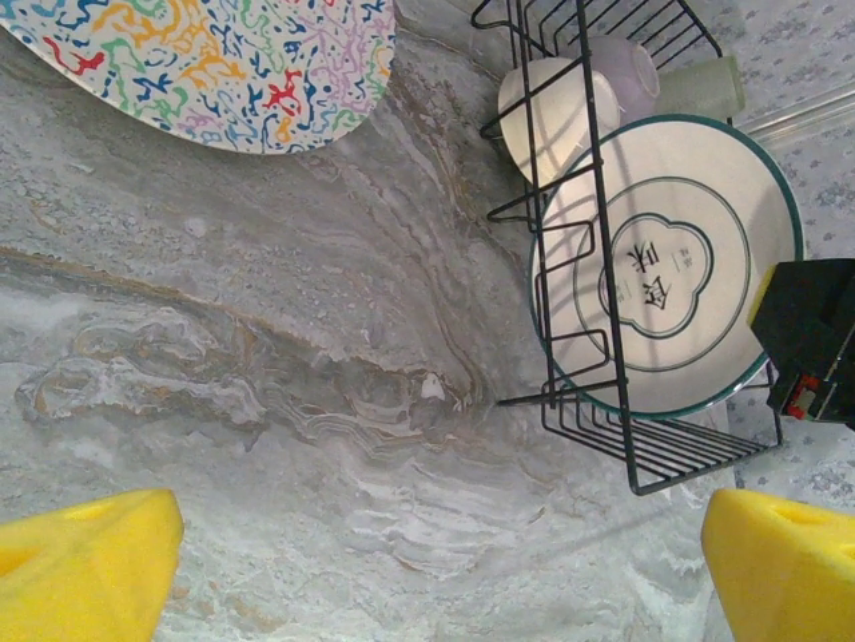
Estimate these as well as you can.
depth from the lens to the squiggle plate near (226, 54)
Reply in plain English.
The squiggle plate near (226, 54) sits about 27.6 cm away.
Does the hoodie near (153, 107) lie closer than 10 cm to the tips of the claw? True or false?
I can't spot any hoodie.
